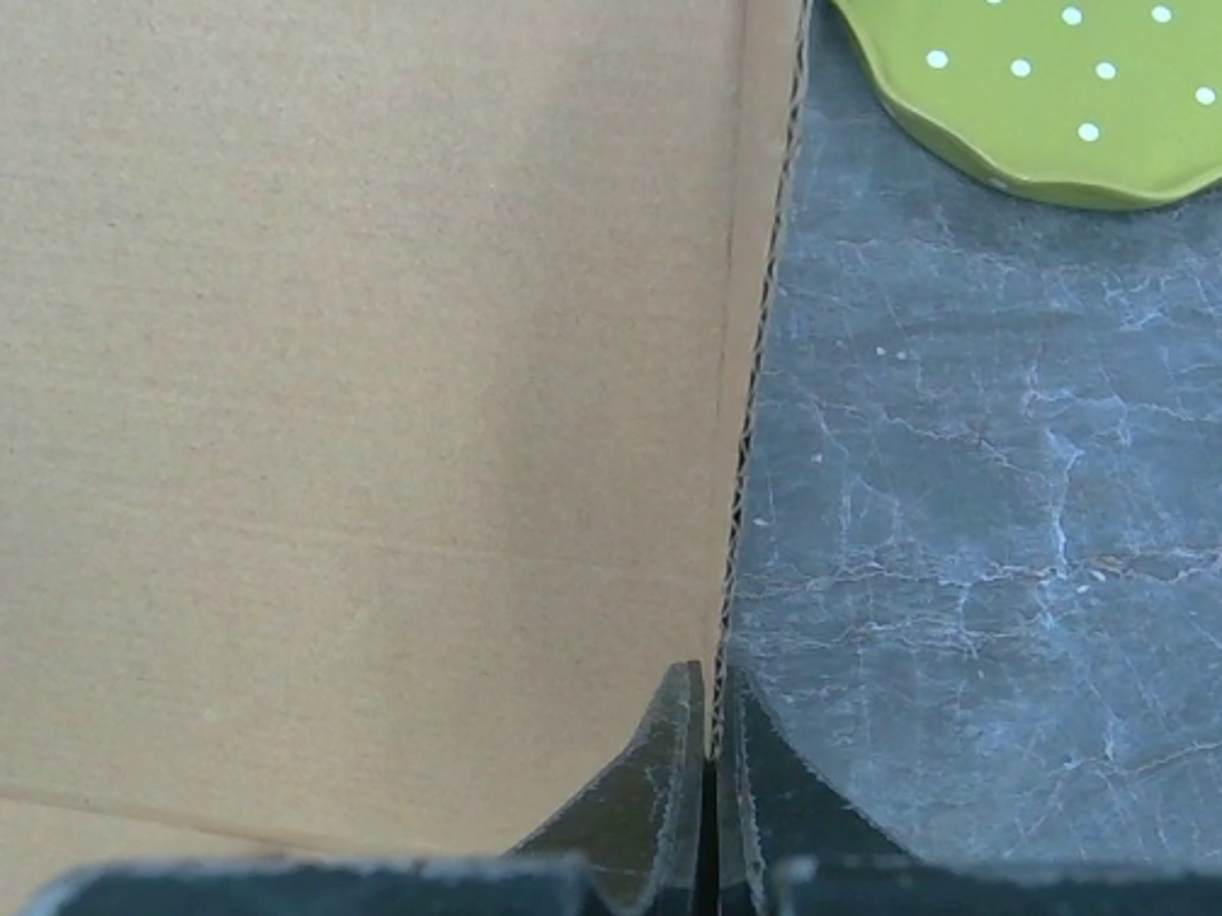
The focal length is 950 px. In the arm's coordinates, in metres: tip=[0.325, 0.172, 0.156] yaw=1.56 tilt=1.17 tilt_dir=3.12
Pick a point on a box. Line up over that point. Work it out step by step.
Box: pixel (360, 275)
Spot straight below the gripper: (710, 766)
Offset right in the image ≈ -0.103 m
Offset up in the image ≈ 0.138 m
Image right, in the arm's axes = (cos(yaw), sin(yaw)) = (cos(1.56), sin(1.56)) = (0.011, 1.000)
Image up, in the arm's axes = (-sin(yaw), cos(yaw)) = (-1.000, 0.011)
Move = offset right · image right + offset up · image up = -0.103 · (0.011, 1.000) + 0.138 · (-1.000, 0.011) = (-0.139, -0.101) m
Target = tip + move = (0.325, 0.172) + (-0.139, -0.101) = (0.186, 0.071) m
Length of the move = √((-0.139)² + (-0.101)²) = 0.172 m
Lined up to begin with (within 0.02 m)? 0.172 ≥ 0.02, so no
